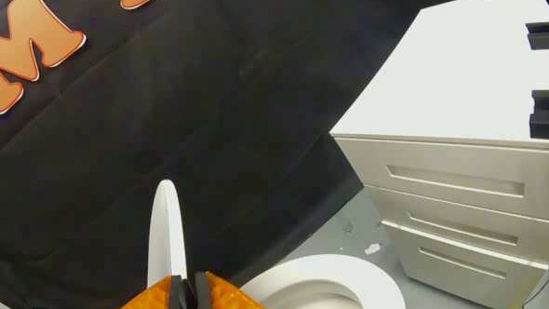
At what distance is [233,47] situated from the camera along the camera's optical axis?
1035mm

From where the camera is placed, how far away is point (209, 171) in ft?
3.55

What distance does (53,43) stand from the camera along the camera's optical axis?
28.42 inches

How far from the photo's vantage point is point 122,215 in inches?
37.87

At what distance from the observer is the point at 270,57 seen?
1.10m

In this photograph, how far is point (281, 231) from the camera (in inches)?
51.81

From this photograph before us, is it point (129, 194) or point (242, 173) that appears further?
point (242, 173)

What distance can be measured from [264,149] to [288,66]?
0.38m

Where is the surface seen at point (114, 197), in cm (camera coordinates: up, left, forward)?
(-17.6, 54.1, 93.5)

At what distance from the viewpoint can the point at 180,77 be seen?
96.3 cm

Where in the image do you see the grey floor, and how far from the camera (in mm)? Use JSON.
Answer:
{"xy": [374, 226], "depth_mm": 1285}

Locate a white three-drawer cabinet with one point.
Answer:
(467, 208)

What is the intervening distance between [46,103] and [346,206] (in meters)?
1.38

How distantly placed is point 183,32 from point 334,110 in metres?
0.71

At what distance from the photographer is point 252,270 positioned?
4.257 ft

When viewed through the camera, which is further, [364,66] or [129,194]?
[364,66]

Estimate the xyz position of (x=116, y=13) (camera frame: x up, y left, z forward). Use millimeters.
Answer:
(551, 489, 813)

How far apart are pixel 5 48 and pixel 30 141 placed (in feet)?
1.24

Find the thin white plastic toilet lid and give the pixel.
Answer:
(167, 231)
